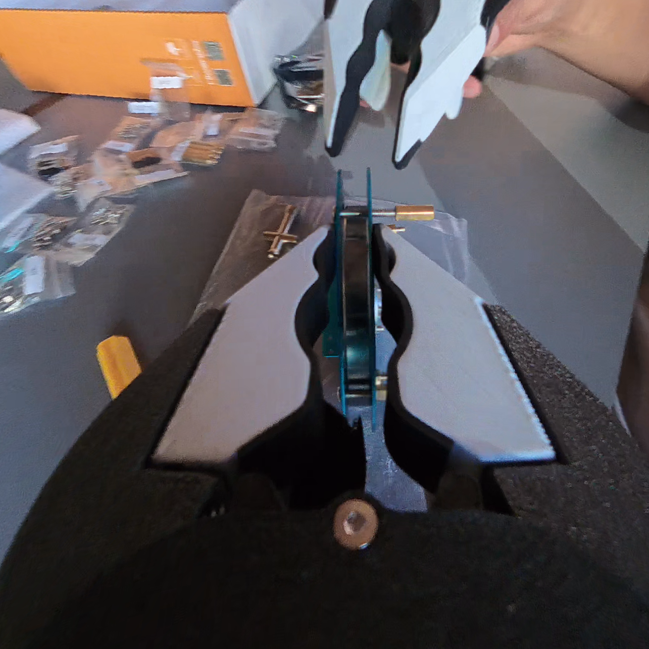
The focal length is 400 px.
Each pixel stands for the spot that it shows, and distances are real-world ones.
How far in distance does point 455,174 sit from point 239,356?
0.922ft

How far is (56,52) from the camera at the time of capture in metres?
0.394

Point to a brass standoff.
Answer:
(413,213)

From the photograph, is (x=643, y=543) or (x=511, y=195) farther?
(x=511, y=195)

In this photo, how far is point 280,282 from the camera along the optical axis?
103mm

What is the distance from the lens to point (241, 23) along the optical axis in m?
0.323

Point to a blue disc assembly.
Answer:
(353, 305)

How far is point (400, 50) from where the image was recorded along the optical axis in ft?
0.669

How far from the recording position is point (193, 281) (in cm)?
28.7

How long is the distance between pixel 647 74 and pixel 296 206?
0.296m

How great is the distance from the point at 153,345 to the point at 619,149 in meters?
0.384

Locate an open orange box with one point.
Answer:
(107, 53)

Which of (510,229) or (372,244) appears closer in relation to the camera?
(372,244)

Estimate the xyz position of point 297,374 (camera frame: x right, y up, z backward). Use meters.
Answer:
(-0.005, -0.009, -0.080)

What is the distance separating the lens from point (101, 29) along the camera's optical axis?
0.353m

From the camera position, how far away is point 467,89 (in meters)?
0.227

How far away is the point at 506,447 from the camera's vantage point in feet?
0.216

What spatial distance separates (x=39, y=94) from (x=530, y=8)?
1.686 feet

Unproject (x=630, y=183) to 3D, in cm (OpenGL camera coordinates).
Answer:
(23.7, 10.9, -27.3)

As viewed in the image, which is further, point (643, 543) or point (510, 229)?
point (510, 229)
